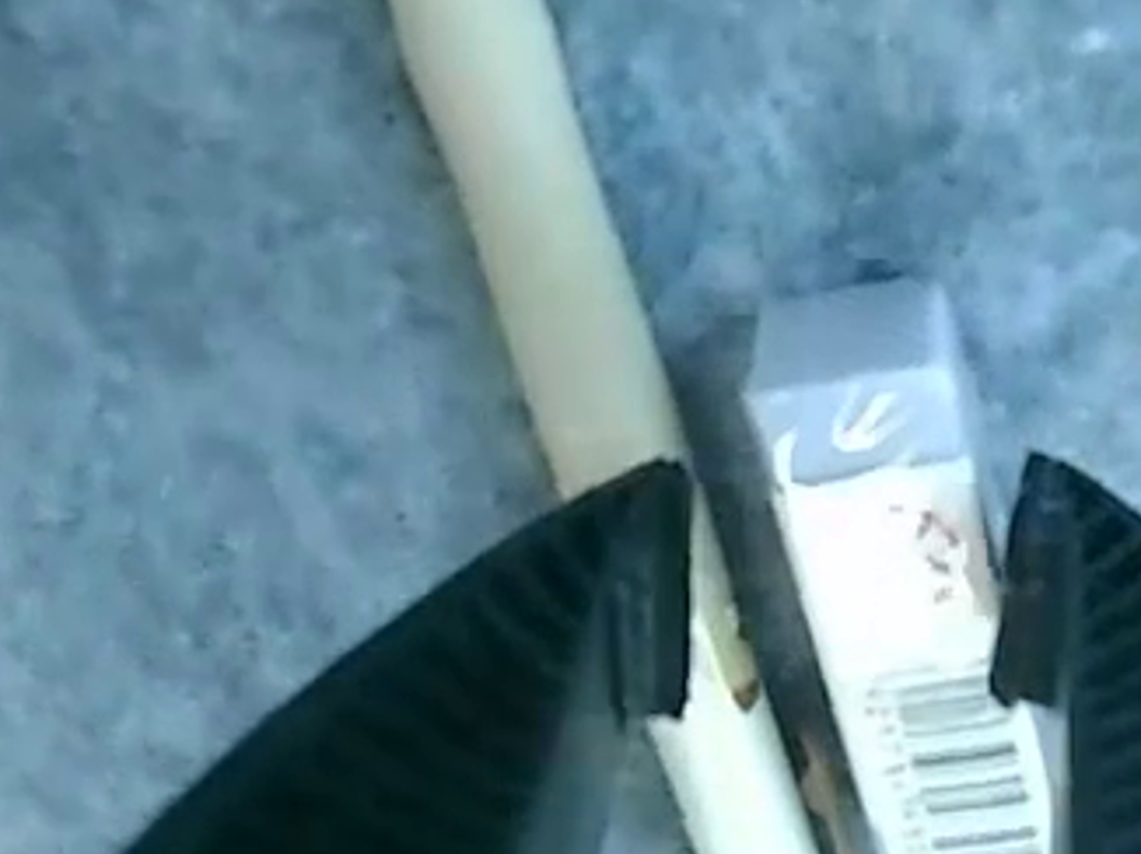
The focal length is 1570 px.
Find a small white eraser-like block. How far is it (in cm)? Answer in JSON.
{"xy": [859, 411], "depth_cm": 11.5}
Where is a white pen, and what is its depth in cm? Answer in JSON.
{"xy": [477, 43], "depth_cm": 11.5}
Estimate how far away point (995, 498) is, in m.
0.132
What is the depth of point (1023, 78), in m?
0.121
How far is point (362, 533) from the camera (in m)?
0.140
